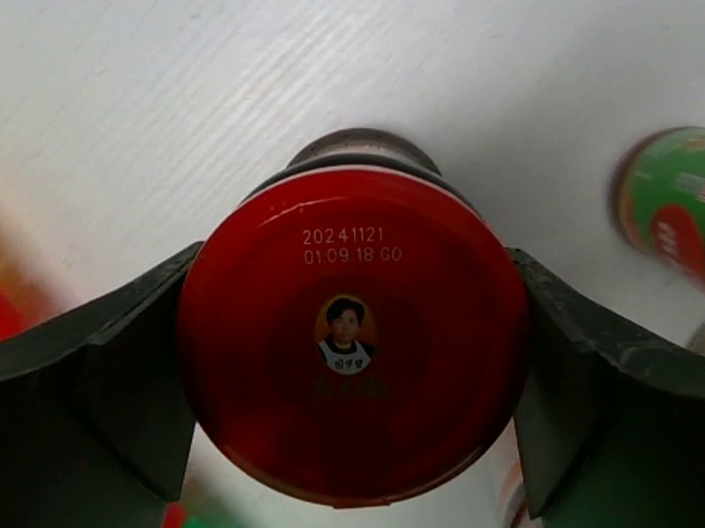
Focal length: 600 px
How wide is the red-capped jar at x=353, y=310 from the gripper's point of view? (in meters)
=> 0.063 m
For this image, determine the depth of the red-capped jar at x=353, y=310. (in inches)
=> 4.1 in
